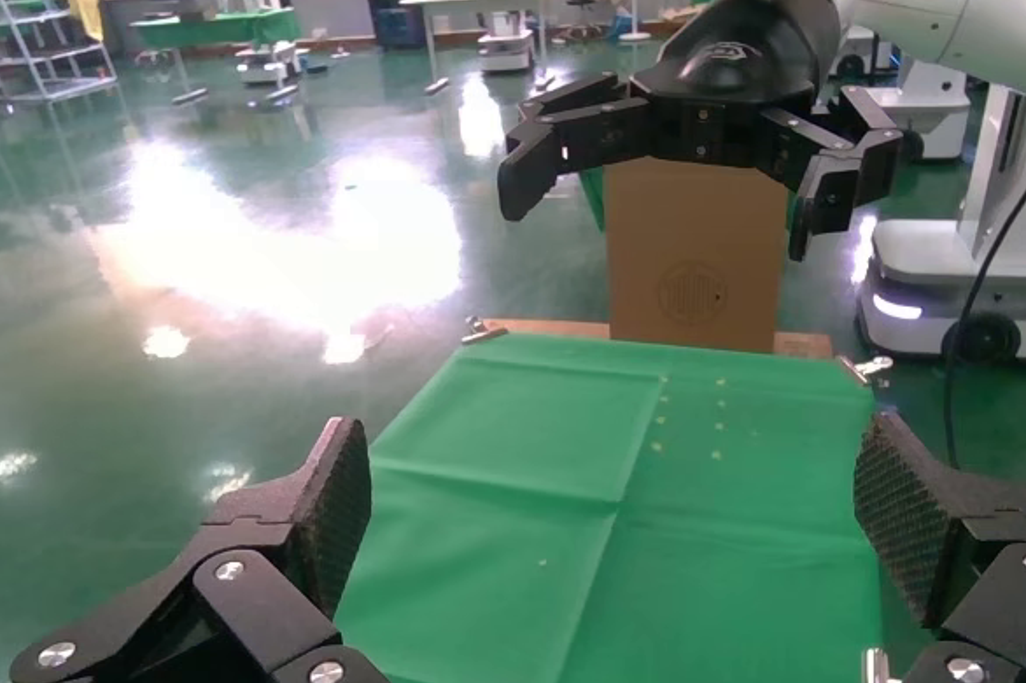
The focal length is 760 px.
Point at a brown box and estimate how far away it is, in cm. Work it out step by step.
Pixel: (697, 216)
Edges: (606, 246), (784, 262)
Size in pixels = √((784 − 606)² + (262 − 246)²) = 179 px
Actual size ≈ 40.7 cm
Depth = focal length × actual size / size in pixels = 760 × 40.7 / 179 = 172.8 cm
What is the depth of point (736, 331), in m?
1.847
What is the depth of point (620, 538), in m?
0.791
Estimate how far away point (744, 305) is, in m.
1.803
